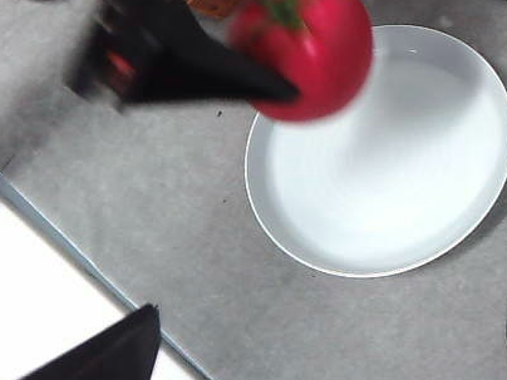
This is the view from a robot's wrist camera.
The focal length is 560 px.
Operator: Asked to hand over the left-hand one of the two as seen in the picture, which would you give, the tomato at 313,42 or the white block at 24,339?
Robot: the white block
Operator: If a detector's box slid from the white block at 24,339 onto the tomato at 313,42 by mistake, did it slide right or left?
Robot: right
Operator: Which wording, farther from or closer to, turns 'the tomato at 313,42 is ___ the lens than the white block at 24,339' into an incorrect statement?
Robot: farther from
Operator: In a Cartesian frame with y pointing up over the image, would subtracting the y of the tomato at 313,42 from the y of the white block at 24,339 give a negative or positive number?
Robot: negative
Operator: If the items were listed from top to bottom as they appear in the image, would the white block at 24,339 come before the tomato at 313,42?
Robot: no
